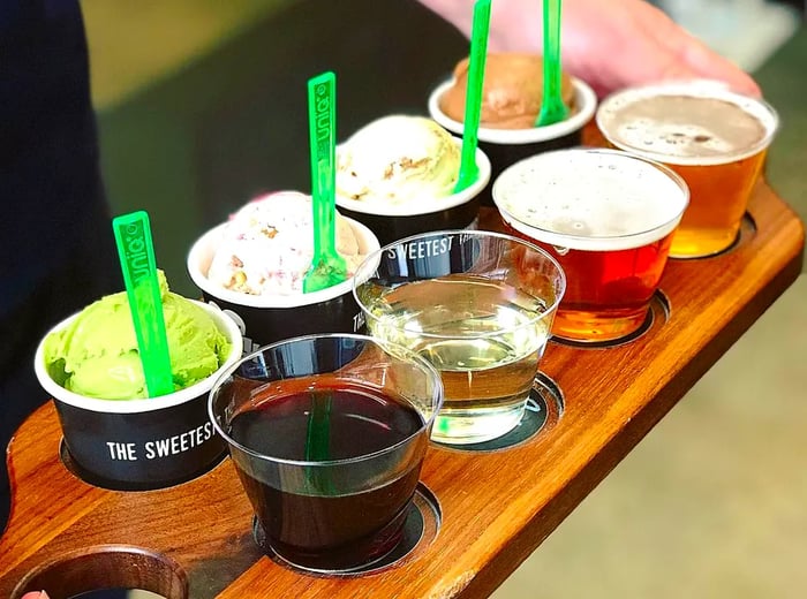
Q: Say the depth of the green plastic spoon seen at column 324, row 184. No need to be exact. Say it as you would aloud.
A: sixty-four centimetres
Q: how far between the pink strawberry ice cream scoop seen at column 274, row 245 and the point at column 387, row 430
No need to be exact. Say it as you would aloud.
A: twelve centimetres
Q: Determine whether the black paper cup seen at column 142, row 429 is positioned at a distance of less than 30 centimetres from the camera. Return a boolean.
A: false
Q: Depth reading at the point at column 387, row 430? No need to be exact. Say it as you would aloud.
A: fifty-eight centimetres
Q: I need to know which of the pink strawberry ice cream scoop seen at column 274, row 245 and the dark red drink in cup seen at column 327, row 445 is farther from the camera.
A: the pink strawberry ice cream scoop
Q: The point at column 179, row 391 further away than the brown chocolate ice cream scoop seen at column 505, row 91? Return a boolean.
A: false
